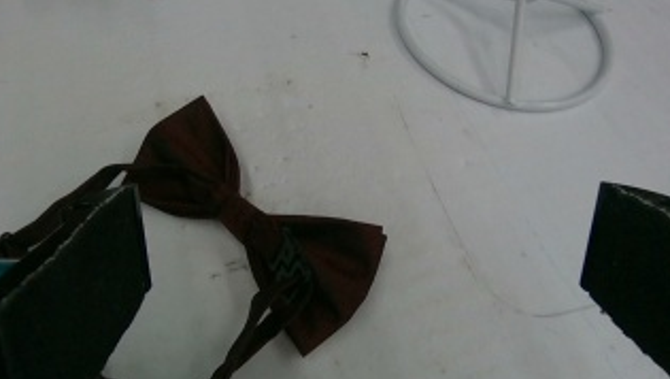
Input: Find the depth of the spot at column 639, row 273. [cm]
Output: Somewhere near 7.4 centimeters.
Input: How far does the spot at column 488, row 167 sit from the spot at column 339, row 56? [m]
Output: Best guess: 0.104 meters.
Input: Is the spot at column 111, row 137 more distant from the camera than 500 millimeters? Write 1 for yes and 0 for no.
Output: 0
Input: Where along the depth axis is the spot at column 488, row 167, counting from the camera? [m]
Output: I'd say 0.238 meters.
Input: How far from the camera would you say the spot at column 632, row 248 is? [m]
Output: 0.075 meters from the camera.
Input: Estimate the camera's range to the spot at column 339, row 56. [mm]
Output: Estimated at 268 millimeters.
